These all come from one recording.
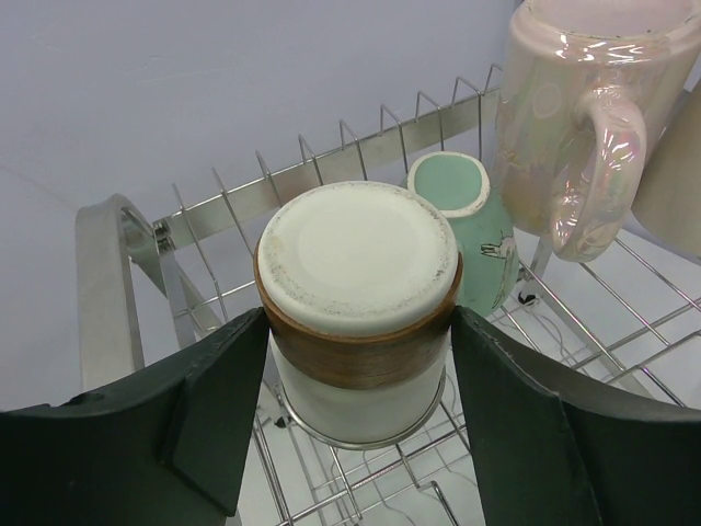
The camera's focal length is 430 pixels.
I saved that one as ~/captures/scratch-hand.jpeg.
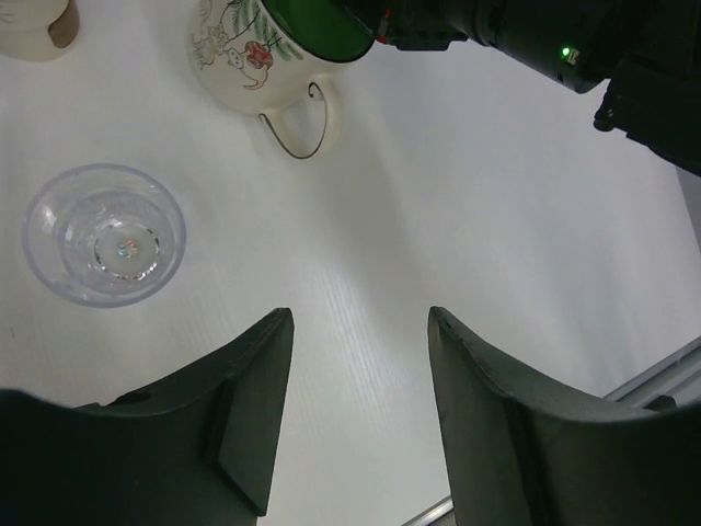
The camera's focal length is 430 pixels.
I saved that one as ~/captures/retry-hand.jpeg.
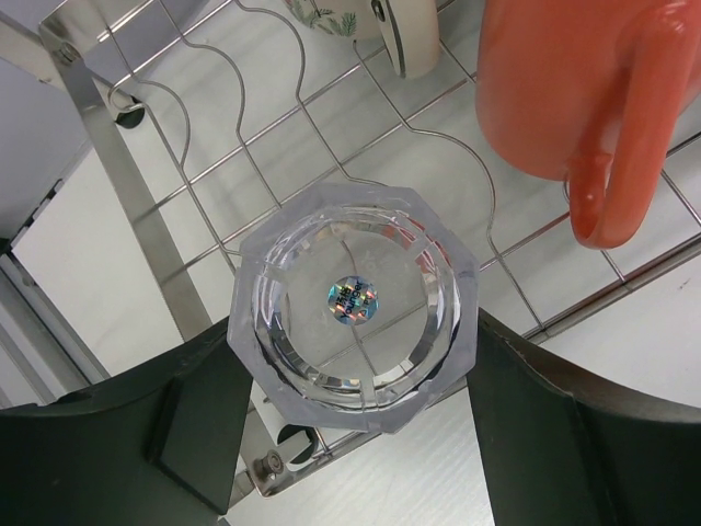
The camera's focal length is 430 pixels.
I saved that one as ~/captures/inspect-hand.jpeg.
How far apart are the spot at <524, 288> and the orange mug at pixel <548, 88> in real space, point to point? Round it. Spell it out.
thirteen centimetres
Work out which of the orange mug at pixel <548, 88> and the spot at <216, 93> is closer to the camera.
the orange mug at pixel <548, 88>
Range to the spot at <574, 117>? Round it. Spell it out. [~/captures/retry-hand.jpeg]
fifty-one centimetres
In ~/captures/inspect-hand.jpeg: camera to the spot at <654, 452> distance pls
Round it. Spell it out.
five centimetres
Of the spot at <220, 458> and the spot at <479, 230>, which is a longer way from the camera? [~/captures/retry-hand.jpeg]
the spot at <479, 230>
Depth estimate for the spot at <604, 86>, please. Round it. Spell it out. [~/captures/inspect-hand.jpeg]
twelve centimetres
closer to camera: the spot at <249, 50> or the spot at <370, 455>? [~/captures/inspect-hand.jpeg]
the spot at <370, 455>
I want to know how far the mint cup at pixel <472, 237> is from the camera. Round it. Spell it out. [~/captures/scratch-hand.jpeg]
twenty-one centimetres
